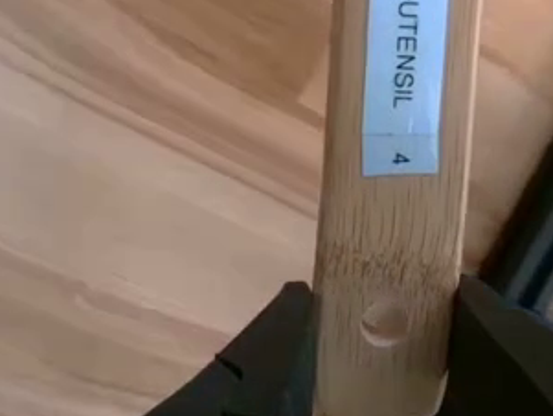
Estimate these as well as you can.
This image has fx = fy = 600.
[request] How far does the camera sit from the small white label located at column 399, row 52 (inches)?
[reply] About 3.5 in.
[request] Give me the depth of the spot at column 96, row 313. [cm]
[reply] The depth is 19.9 cm.
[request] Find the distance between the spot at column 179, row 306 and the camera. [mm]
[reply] Roughly 203 mm.
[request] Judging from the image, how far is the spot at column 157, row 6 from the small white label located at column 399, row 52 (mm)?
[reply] Estimated: 114 mm.
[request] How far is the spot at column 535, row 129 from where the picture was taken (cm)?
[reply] Somewhere near 21.0 cm.
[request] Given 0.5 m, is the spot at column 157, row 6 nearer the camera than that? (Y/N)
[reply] Y
